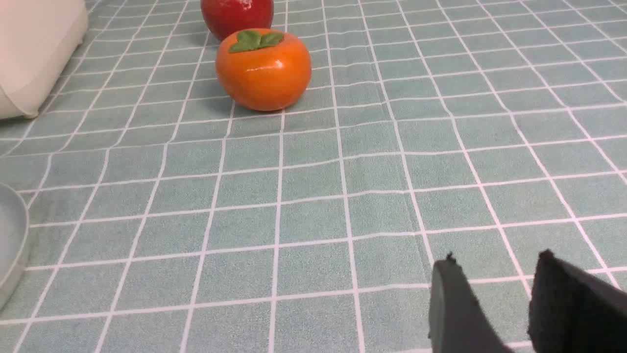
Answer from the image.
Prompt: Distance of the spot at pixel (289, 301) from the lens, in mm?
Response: ~253 mm.

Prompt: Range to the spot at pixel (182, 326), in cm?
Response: ~25.1 cm.

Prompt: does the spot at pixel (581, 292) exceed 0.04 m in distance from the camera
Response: Yes.

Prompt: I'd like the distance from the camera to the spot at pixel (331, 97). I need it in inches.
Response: ~16.3 in.

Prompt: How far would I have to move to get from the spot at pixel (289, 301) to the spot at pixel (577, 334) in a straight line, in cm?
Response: ~18.2 cm.

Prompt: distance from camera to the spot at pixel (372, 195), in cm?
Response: ~30.7 cm.

